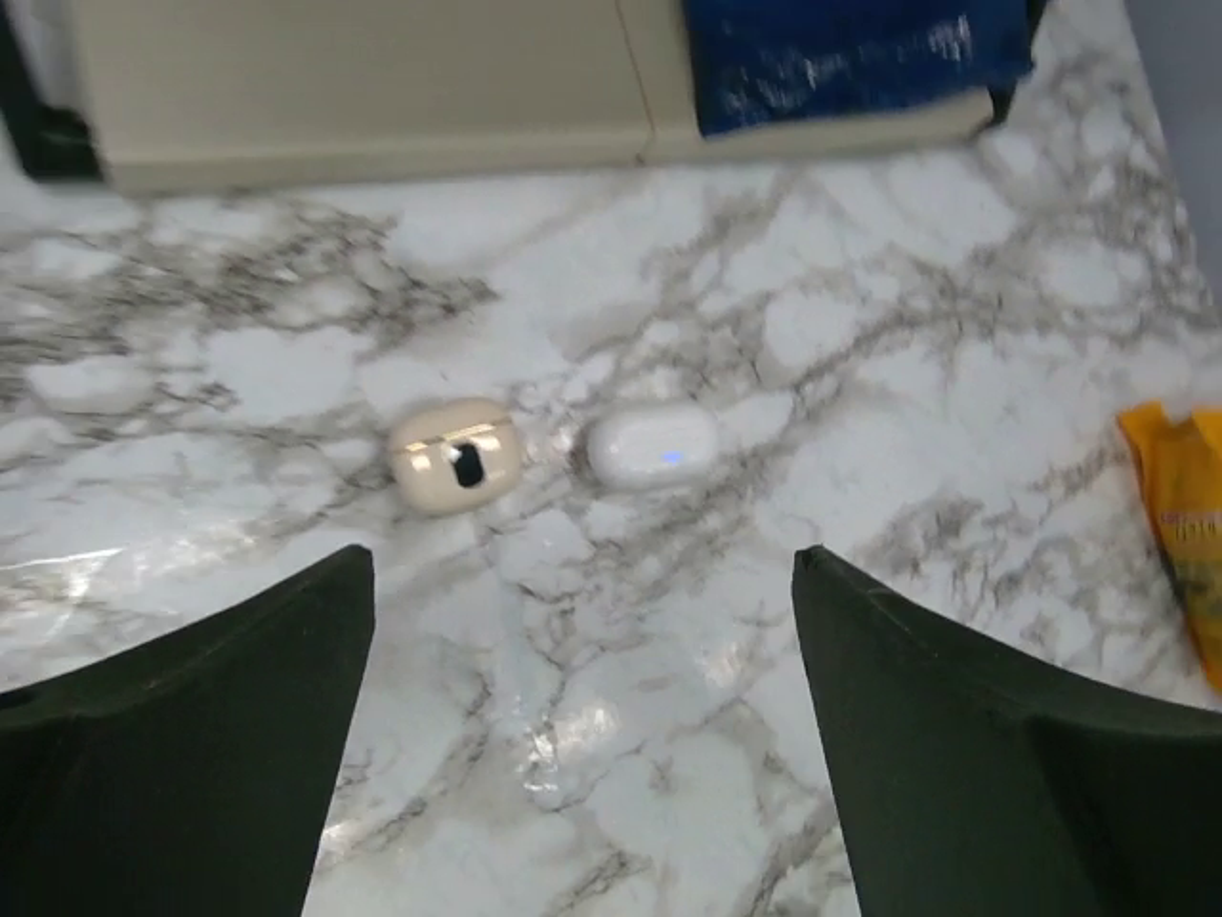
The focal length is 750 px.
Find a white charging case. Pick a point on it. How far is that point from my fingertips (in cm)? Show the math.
Where the fingertips would meet: at (584, 562), depth ≈ 14.9 cm
White charging case: at (646, 447), depth ≈ 34.5 cm
Ahead = object depth - fingertip depth = 34.5 - 14.9 = 19.6 cm
Right of the fingertips ≈ 2.0 cm
Down from the fingertips ≈ -2.8 cm
Distance = √(ahead² + right² + down²) = √(19.6² + 2.0² + (-2.8)²) = 19.9 cm
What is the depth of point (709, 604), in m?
0.368
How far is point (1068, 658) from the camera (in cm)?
45.6
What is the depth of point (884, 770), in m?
0.101
